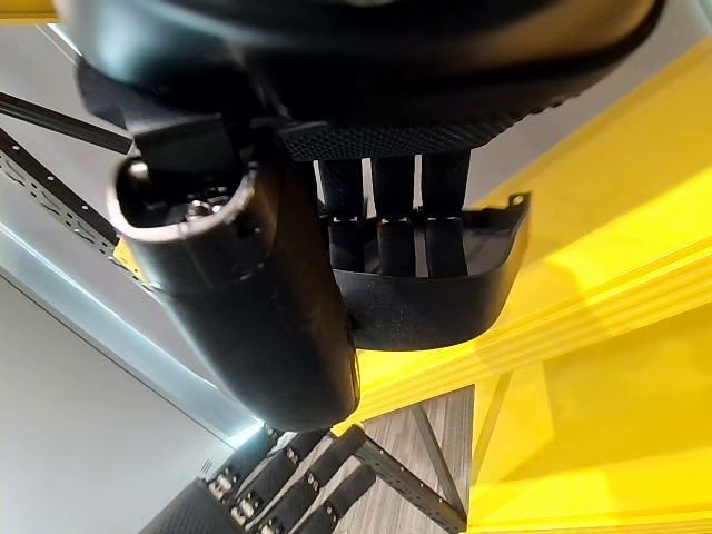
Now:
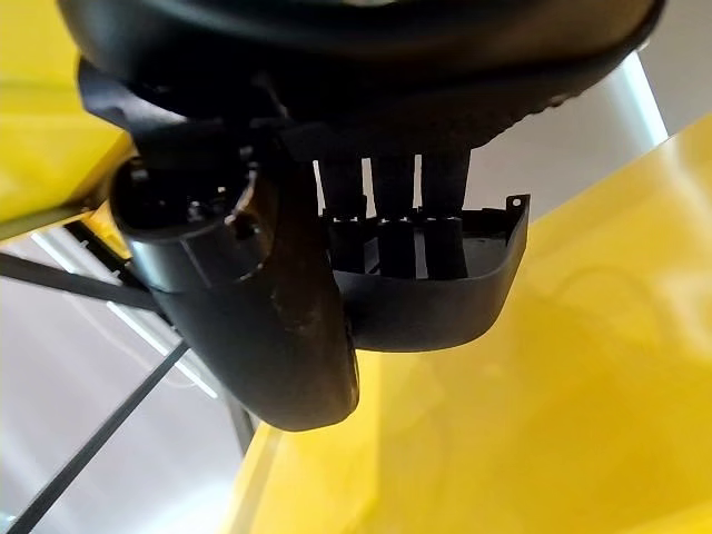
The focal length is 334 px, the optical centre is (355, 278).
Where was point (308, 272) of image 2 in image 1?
on the gripper
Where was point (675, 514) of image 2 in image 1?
[546, 249]
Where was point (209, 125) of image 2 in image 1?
on the gripper
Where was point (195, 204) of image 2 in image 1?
on the gripper
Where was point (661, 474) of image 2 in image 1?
[548, 239]
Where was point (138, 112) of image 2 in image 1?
on the gripper
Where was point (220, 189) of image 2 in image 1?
on the gripper
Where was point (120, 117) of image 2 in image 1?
on the gripper
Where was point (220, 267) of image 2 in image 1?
on the gripper
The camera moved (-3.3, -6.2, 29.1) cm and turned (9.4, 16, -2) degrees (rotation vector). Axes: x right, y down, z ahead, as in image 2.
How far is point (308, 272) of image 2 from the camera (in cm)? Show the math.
In image 1: it moves with the camera, so can't triangulate
Depth by eye: about 6.5 cm
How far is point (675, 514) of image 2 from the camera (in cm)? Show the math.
In image 1: (546, 249)
Lens distortion: too large to triangulate
Depth by eye: about 14.0 cm
